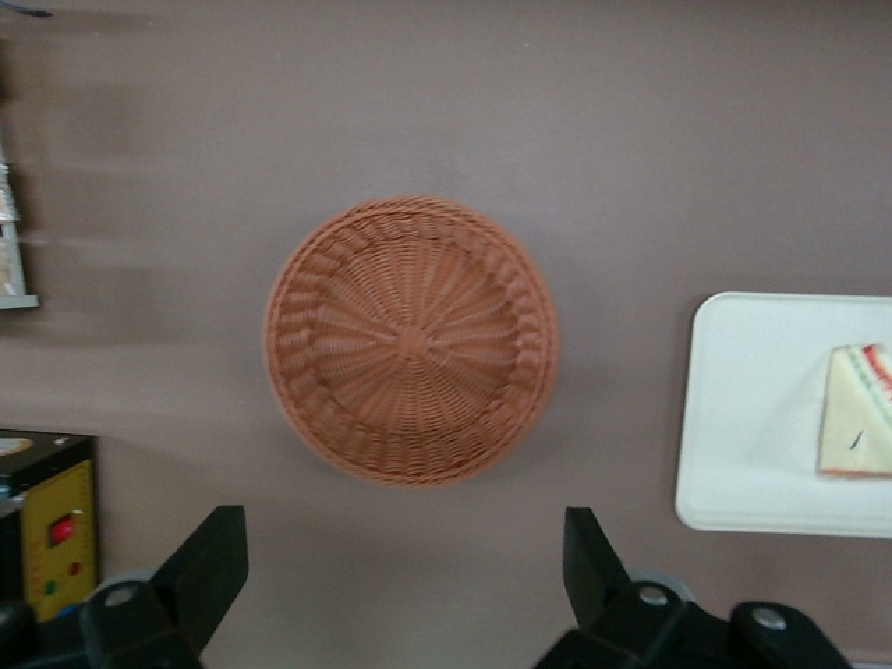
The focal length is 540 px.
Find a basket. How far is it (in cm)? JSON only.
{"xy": [413, 324], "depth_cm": 57.5}
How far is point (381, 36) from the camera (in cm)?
54.6
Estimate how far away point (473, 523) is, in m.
0.618
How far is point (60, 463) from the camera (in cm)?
56.2
